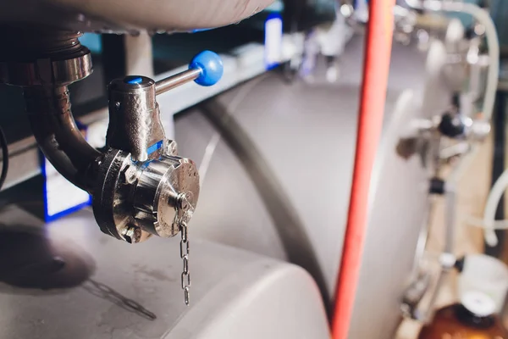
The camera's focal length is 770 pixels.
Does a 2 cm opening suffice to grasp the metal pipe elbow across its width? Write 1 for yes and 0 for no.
0
